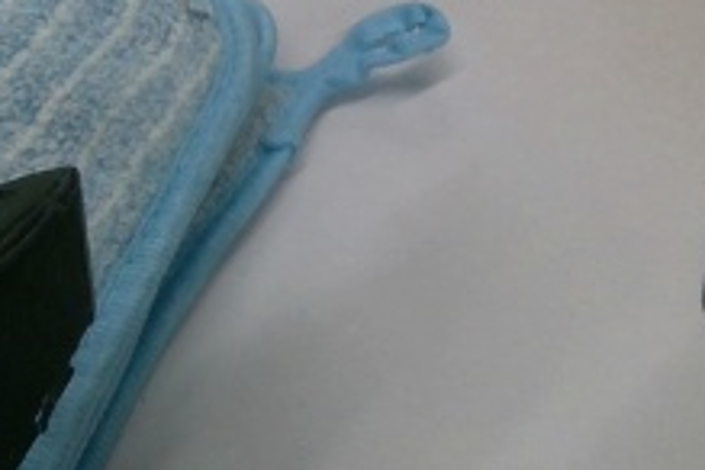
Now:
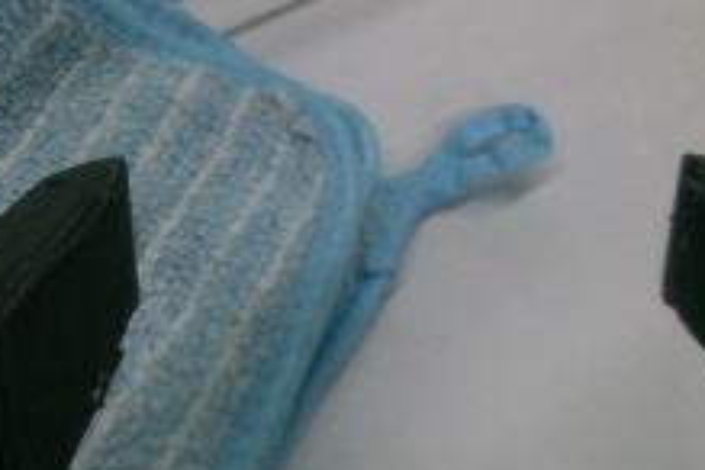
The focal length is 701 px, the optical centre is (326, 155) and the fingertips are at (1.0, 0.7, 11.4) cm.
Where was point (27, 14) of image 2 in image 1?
out of view
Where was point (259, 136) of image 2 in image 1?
[156, 16]
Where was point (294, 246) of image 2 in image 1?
[187, 101]
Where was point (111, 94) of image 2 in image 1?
out of view
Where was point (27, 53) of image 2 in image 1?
out of view
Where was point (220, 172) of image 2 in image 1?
[117, 47]
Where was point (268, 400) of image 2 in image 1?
[156, 231]
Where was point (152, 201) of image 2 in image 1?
[47, 71]
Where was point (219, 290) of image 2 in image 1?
[111, 143]
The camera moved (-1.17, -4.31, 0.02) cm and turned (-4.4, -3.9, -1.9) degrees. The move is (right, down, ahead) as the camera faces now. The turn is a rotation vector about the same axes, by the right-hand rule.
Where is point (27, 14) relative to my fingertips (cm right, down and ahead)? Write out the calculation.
In image 1: out of view, so can't triangulate
Depth by eye ≈ 16.1 cm
Right of the camera = (x - centre x) · depth / focal length = (27 - 326) · 16.1 / 701 = -6.9 cm
Down from the camera = (y - centre y) · depth / focal length = (14 - 155) · 16.1 / 701 = -3.2 cm
Offset = (right, down, depth) - fingertips = (-6.9, -3.2, 16.1) - (1.0, 0.7, 11.4) = (-7.9, -3.9, 4.7) cm
Between the fingers? no
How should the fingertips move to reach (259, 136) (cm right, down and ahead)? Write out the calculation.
In image 1: (156, 16)
Lens distortion: small
With the camera's turn undone = (156, 16) rotated by (4.4, 3.9, 1.9) degrees = (209, -43)
Shift in y = -43 - 136 = -179 px
Pixels from centre = -43 - 155 = -198 px
Depth = (focal length · move down - pixels from centre · move ahead) / shift = (701 · (-4.31) - (-198) · 0.02) / (-179) = (-3021.31 - (-3.96)) / (-179) = -3017.35 / (-179) = 16.9 cm
Right of the camera = (x - centre x) · depth / focal length = (259 - 326) · 16.9 / 701 = -1.6 cm
Down from the camera = (y - centre y) · depth / focal length = (136 - 155) · 16.9 / 701 = -0.5 cm
Offset = (right, down, depth) - fingertips = (-1.6, -0.5, 16.9) - (1.0, 0.7, 11.4) = (-2.6, -1.2, 5.5) cm
Between the fingers? no
